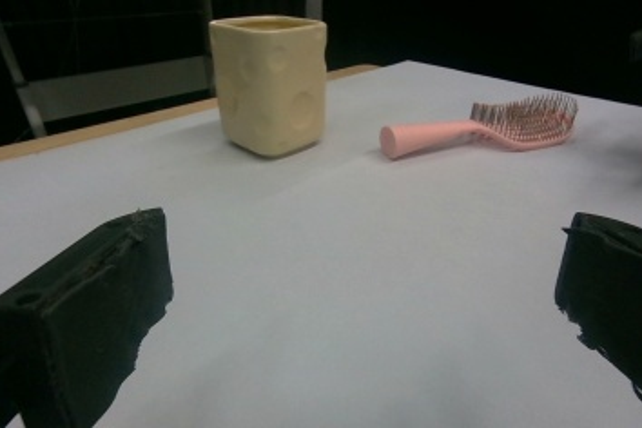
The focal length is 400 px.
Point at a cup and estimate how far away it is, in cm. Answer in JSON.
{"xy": [269, 48], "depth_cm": 30.5}
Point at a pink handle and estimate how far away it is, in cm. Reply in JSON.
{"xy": [405, 138], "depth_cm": 35.6}
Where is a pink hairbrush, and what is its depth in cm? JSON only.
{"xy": [528, 124], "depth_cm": 40.5}
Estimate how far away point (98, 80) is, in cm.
153.9
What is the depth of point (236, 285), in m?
0.222
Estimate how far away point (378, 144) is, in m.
0.399
